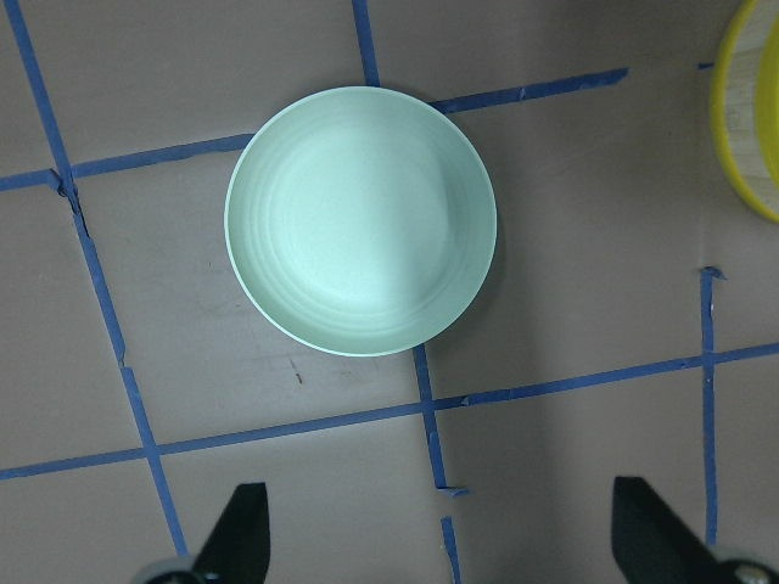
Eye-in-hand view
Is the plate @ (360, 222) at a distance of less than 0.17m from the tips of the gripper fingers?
Nope
